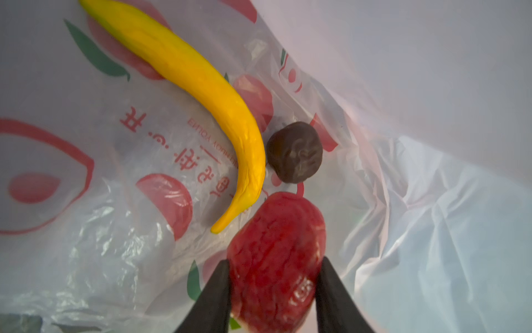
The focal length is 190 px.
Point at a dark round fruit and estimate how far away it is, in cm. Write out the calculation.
Position in the image: (294, 155)
Edge pixels: (281, 129), (309, 177)
Size in pixels = √((309 - 281)² + (177 - 129)²) = 56 px
Physical size ≈ 5.8 cm
Distance from the camera = focal length × physical size / size in pixels = 190 × 5.8 / 56 = 19.7 cm
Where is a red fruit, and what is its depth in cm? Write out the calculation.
Position in the image: (276, 259)
Edge pixels: (227, 252), (318, 273)
Size in pixels = √((318 - 227)² + (273 - 252)²) = 93 px
Physical size ≈ 4.0 cm
Distance from the camera = focal length × physical size / size in pixels = 190 × 4.0 / 93 = 8.2 cm
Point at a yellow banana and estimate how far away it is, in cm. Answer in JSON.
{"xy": [201, 80], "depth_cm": 14.6}
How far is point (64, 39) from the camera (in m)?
0.12
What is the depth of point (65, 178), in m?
0.13
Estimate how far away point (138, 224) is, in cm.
15.2
